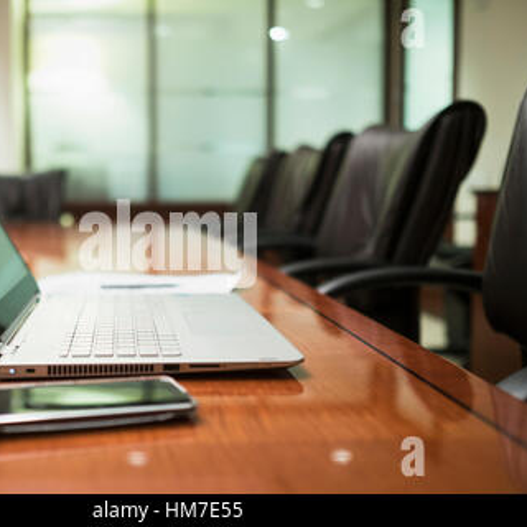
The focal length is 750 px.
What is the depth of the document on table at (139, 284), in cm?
101.2
